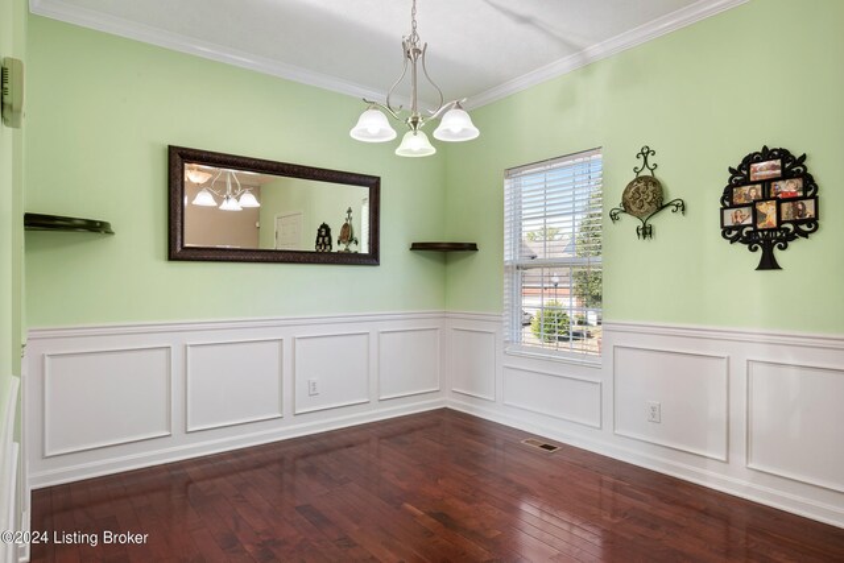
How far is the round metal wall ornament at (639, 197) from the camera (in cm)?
325.4
